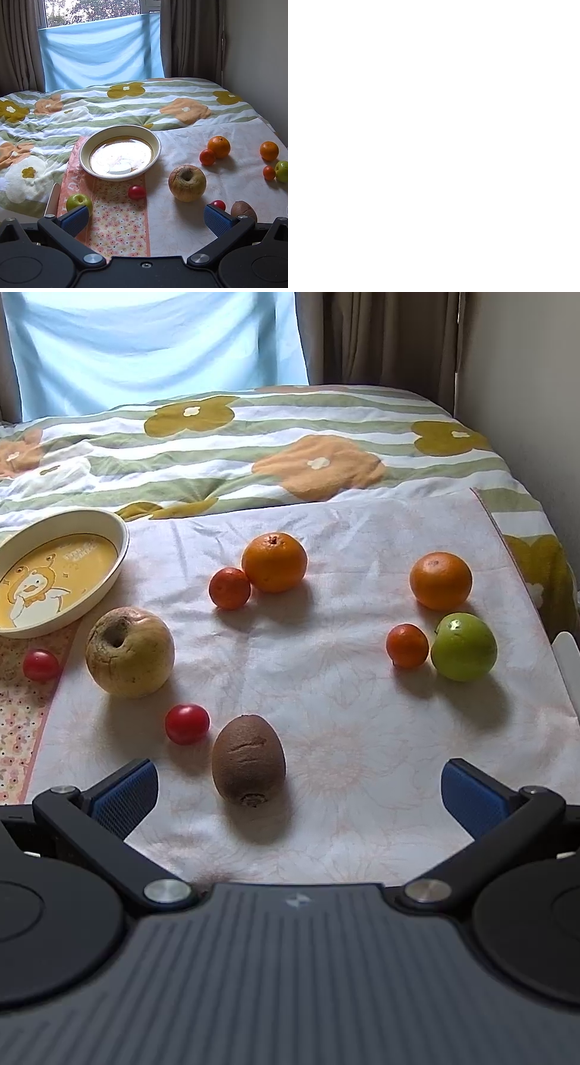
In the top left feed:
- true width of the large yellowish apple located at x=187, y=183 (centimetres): 7
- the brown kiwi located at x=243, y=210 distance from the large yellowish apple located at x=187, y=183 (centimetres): 12
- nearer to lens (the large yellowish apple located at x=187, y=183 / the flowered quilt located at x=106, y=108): large yellowish apple
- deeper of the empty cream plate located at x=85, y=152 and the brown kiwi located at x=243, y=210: empty cream plate
